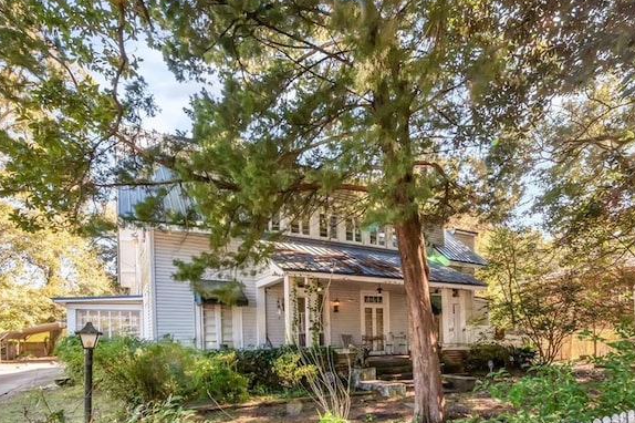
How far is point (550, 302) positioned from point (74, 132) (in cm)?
1398

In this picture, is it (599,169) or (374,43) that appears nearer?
(374,43)

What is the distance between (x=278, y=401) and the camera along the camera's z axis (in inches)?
385

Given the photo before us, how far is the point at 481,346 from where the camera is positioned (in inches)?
622

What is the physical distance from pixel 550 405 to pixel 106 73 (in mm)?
5731

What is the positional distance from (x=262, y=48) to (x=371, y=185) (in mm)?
2737

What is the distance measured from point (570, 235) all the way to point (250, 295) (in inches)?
376

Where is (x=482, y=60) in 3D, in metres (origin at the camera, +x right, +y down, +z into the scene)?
(2.11, -1.92, 5.85)

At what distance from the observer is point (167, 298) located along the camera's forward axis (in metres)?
13.5

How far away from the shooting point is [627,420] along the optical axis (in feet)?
12.1

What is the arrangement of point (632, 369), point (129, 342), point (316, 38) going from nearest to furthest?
point (632, 369)
point (316, 38)
point (129, 342)

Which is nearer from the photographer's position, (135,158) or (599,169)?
(135,158)

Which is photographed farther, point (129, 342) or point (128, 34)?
point (129, 342)

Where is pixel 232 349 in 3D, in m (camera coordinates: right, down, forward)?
(-2.25, 3.66, 12.00)

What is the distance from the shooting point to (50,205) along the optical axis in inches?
228

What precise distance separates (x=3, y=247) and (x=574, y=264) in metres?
24.7

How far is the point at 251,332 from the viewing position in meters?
14.4

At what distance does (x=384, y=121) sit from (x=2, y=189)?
477cm

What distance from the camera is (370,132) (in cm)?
558

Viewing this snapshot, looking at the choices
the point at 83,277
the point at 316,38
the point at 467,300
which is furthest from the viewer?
the point at 83,277

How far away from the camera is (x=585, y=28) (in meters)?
5.80

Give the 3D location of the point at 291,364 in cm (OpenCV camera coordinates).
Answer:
(-60, 352, 1037)

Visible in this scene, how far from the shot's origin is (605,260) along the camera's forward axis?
10752 millimetres
